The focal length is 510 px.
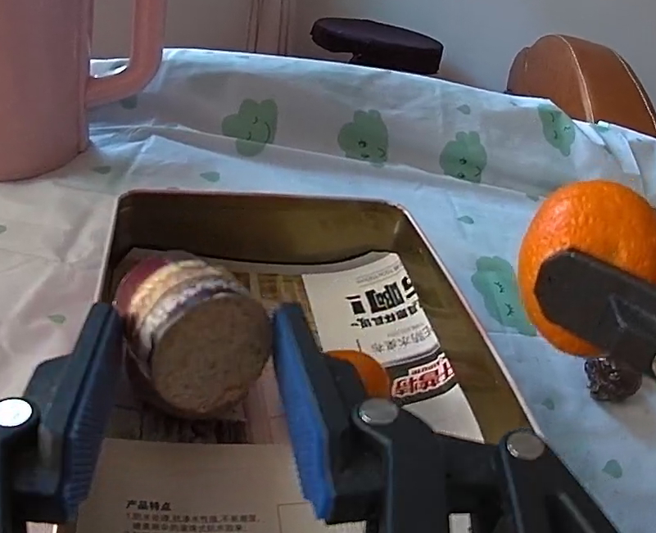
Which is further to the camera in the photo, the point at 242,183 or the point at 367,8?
the point at 367,8

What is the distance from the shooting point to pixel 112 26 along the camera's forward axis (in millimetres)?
1285

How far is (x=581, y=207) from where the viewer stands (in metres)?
0.117

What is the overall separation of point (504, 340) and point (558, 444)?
7.0 cm

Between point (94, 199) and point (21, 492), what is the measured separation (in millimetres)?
258

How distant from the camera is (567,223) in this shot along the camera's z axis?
0.117 m

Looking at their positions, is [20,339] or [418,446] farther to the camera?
[20,339]

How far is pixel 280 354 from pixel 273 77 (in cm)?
34.4

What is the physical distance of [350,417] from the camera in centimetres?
8.6

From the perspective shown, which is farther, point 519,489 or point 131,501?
point 131,501

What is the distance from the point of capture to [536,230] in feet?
0.415

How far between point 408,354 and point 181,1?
177.7cm

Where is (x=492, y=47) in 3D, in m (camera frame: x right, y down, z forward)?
(0.898, -1.054, 2.295)

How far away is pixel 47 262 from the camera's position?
22.9 centimetres

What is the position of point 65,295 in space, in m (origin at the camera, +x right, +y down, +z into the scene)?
(-0.123, 0.017, 0.215)

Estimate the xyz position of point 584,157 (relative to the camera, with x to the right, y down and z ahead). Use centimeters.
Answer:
(26.1, -9.4, 44.4)

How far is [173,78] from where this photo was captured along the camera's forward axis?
0.385 metres

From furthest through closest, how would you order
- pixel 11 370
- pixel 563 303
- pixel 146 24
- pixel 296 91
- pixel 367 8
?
1. pixel 367 8
2. pixel 296 91
3. pixel 146 24
4. pixel 11 370
5. pixel 563 303

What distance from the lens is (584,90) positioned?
1.255 m

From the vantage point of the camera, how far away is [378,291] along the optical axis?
10.41 inches

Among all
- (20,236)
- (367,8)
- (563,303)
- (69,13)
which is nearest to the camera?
(563,303)

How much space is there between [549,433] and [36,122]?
1.165 feet

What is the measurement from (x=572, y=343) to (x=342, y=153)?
31.4 centimetres
